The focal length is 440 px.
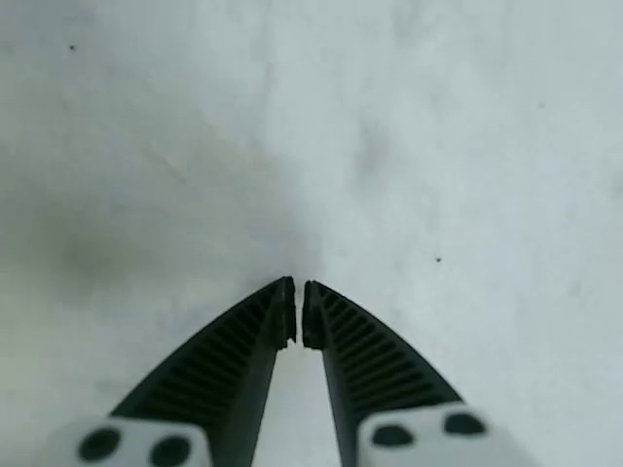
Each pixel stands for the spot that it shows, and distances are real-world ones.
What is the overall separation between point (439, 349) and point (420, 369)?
50 millimetres

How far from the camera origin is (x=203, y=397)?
0.09 meters

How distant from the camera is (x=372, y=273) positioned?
0.13 metres

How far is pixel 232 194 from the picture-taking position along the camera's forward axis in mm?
120

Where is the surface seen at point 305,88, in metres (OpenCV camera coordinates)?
(-0.004, -0.037, 0.111)

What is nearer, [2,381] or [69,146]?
[69,146]

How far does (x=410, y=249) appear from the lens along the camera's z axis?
126mm

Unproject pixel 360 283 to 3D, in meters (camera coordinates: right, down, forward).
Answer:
(0.012, 0.015, 0.130)

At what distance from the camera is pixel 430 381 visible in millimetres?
89

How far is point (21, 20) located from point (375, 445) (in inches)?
4.86

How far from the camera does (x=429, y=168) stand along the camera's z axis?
0.12 metres

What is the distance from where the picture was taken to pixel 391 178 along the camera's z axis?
0.390 ft

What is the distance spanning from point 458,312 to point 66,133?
0.12 metres

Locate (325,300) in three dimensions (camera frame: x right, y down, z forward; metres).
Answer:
(0.001, 0.018, 0.117)

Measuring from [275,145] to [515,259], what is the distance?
0.07 meters

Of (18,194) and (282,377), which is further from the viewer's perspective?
(282,377)

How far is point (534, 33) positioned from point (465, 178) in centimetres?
3.8

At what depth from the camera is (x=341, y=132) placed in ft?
0.38

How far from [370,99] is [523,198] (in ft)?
0.16

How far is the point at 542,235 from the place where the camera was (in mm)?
124

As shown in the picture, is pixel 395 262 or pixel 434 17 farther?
pixel 395 262
